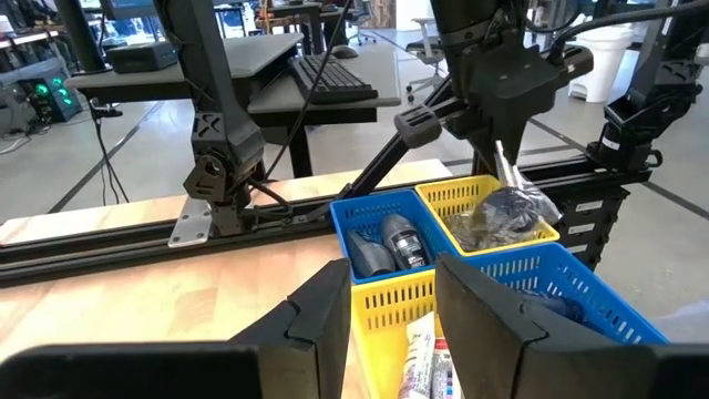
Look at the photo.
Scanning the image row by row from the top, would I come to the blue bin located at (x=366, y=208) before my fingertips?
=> Yes.
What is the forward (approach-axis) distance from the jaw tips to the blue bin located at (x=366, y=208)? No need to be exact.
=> 0.34m.
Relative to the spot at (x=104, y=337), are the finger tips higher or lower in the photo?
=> Higher.
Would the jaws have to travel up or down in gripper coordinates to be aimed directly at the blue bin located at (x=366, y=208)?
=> Down.
